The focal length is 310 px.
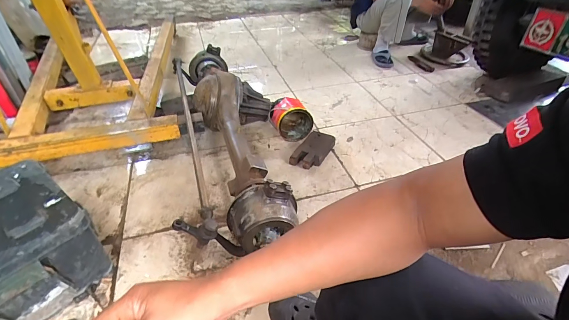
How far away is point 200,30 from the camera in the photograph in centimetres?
239.4

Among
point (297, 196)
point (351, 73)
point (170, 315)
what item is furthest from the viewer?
point (351, 73)

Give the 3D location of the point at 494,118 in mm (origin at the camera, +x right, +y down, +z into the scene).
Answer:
(834, -165, 1227)

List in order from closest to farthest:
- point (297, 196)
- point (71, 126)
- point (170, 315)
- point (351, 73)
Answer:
point (170, 315) < point (297, 196) < point (71, 126) < point (351, 73)

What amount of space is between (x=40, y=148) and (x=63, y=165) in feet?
0.493

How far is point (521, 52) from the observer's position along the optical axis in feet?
3.923

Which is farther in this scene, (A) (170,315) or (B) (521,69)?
(B) (521,69)

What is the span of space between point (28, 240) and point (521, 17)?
1480mm

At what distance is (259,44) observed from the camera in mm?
2215

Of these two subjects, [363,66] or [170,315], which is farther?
[363,66]

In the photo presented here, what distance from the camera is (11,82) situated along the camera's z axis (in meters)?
1.344

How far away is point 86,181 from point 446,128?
1.377 m

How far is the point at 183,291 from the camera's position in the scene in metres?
0.295

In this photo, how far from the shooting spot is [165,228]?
0.981 metres

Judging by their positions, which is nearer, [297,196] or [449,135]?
[297,196]

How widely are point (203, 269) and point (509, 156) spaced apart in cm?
82.0

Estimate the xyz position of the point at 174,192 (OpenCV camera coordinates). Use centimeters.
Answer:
(-39.6, 11.8, 111.3)

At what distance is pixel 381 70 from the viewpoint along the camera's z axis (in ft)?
5.104

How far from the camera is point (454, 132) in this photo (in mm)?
1212

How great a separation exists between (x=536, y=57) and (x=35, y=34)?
2.556 metres

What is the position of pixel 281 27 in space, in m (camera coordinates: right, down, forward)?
(-0.023, -0.990, 2.310)

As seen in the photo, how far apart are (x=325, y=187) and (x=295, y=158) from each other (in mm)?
163

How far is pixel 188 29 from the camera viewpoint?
2394 mm
